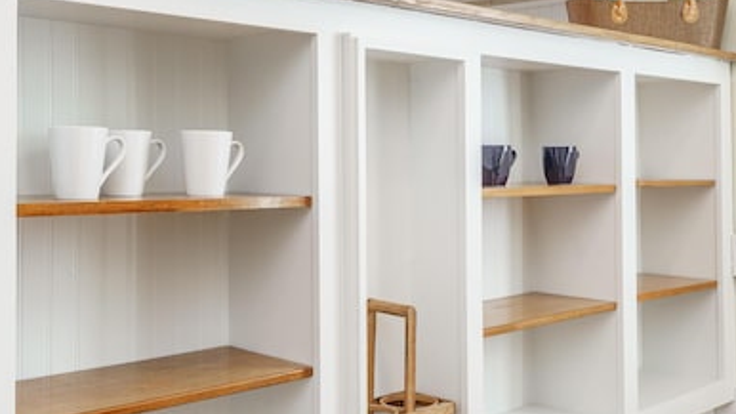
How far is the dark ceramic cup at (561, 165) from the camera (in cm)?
228.1
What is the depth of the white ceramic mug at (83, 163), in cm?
140.4
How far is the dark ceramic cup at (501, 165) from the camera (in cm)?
208.4
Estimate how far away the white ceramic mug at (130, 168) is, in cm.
148.8
